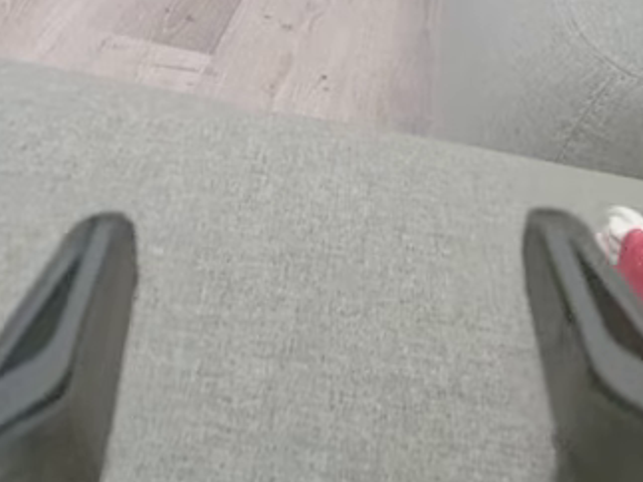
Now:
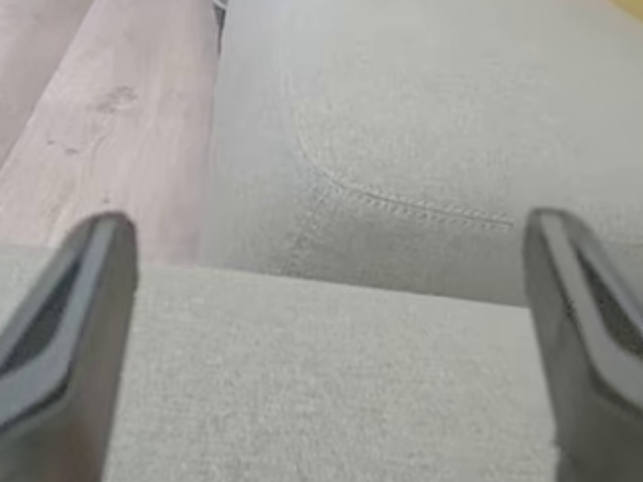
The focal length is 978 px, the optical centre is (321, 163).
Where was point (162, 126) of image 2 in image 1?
[377, 5]
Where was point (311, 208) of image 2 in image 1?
[591, 95]
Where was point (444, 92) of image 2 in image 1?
out of view
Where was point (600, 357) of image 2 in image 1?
on the gripper
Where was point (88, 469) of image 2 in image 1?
on the gripper
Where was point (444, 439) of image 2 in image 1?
out of view
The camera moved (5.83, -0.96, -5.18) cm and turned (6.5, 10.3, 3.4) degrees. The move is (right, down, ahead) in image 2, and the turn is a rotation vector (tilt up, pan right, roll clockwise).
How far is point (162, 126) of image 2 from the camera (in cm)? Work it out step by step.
Same point in image 1: (377, 5)
Lens distortion: small
With the camera's turn undone = (377, 5) rotated by (-6.5, -10.3, -3.4) degrees = (195, 119)
Parallax in x = 195 - 162 = 33 px
Pixels from centre = 195 - 321 = -126 px
Depth = (focal length * move right - pixels from centre * move ahead) / parallax = (978 * 5.83 - (-126) * (-5.18)) / 33 = (5701.74 - 652.68) / 33 = 5049.06 / 33 = 153.0 cm
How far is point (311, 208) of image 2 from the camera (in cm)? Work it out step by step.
Same point in image 1: (591, 95)
Lens distortion: small
With the camera's turn undone = (591, 95) rotated by (-6.5, -10.3, -3.4) degrees = (407, 196)
Parallax in x = 407 - 311 = 96 px
Pixels from centre = 407 - 321 = 86 px
Depth = (focal length * move right - pixels from centre * move ahead) / parallax = (978 * 5.83 - 86 * (-5.18)) / 96 = (5701.74 - (-445.48)) / 96 = 6147.22 / 96 = 64.0 cm
